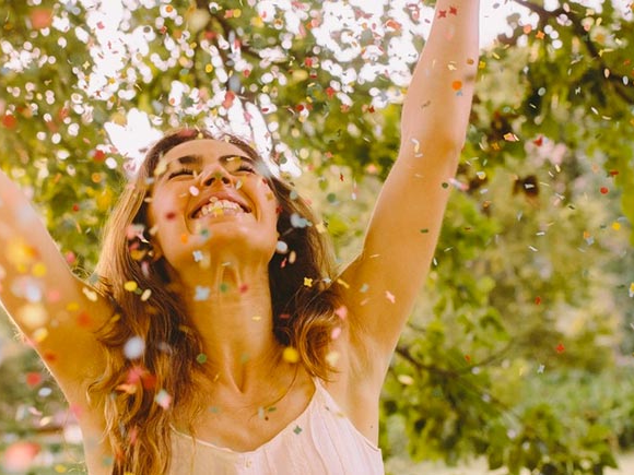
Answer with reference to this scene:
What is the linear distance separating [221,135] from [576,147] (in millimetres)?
2166

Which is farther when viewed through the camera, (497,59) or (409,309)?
(497,59)

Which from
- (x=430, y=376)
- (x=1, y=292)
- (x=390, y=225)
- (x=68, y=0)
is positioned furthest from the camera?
(x=430, y=376)

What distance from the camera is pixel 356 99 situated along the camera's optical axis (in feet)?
13.8

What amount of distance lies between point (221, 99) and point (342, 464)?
248cm

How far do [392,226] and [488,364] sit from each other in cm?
297

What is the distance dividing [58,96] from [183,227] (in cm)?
218

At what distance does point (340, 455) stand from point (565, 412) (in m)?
15.6

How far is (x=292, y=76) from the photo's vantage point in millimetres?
4256

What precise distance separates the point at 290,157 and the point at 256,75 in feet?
1.32

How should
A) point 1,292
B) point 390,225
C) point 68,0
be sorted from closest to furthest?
point 1,292, point 390,225, point 68,0

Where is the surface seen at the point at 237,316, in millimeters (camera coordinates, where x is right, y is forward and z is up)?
(-194, 2275, -192)

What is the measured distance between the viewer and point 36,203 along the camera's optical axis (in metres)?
4.51

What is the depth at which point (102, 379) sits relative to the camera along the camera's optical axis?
7.02 feet

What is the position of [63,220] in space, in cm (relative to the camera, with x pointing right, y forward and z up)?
(-119, 433, 8)

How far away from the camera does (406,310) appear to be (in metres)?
2.41

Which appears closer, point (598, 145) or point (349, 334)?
point (349, 334)

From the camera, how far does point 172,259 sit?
2264mm

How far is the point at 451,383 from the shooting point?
4.71m

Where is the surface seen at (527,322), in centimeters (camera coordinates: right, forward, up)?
(369, 1674, -150)

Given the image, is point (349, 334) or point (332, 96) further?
point (332, 96)

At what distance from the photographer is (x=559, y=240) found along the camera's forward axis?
14.8 meters

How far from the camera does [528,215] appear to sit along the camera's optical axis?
12.4 metres
